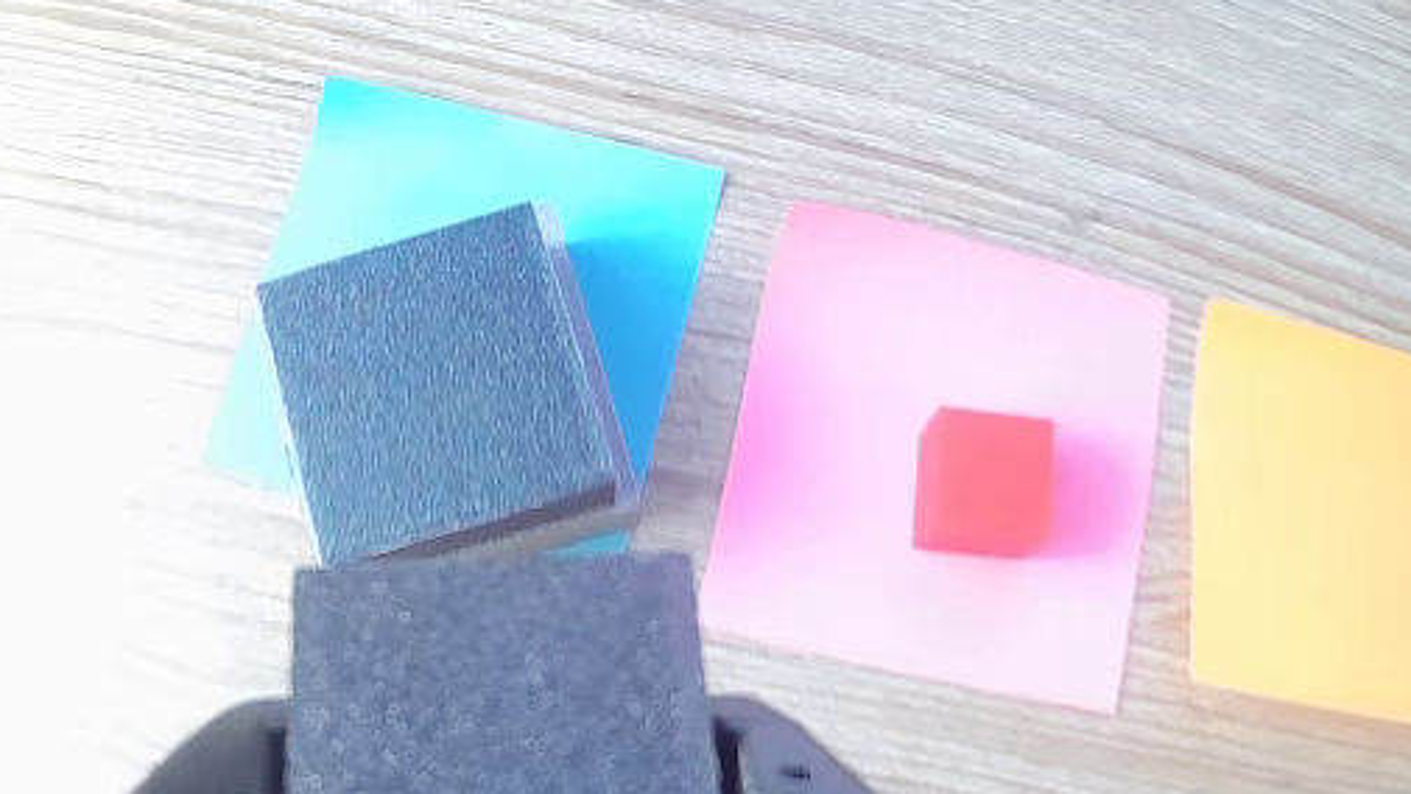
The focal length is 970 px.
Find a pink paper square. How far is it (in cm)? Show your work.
Pixel: (881, 560)
Edge pixels: (903, 671), (993, 247)
Span in the image = sqrt((993 - 903)**2 + (671 - 247)**2) = 433 px
Actual span ~ 14.2 cm
Depth = focal length * actual span / span in the image = 970 * 14.2 / 433 = 31.8 cm
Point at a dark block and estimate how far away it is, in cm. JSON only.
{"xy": [490, 728], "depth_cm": 11.0}
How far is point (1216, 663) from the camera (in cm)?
29.3
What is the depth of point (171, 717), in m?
0.296
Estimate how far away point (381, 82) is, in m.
0.340
